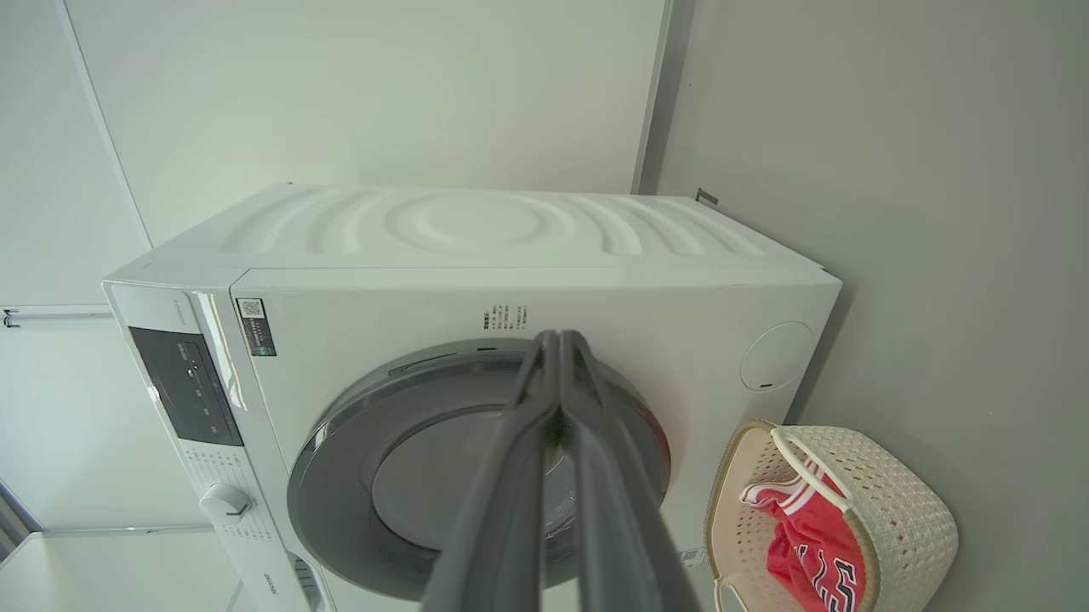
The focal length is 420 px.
Question: Which side edge of the image, right or left, would the basket near x=897, y=517 reach first if pushed sideways along the shortest route out?
Answer: right

Question: Which thirds line could the white dial reach without crossing the centre of the frame: right or left?
Answer: left

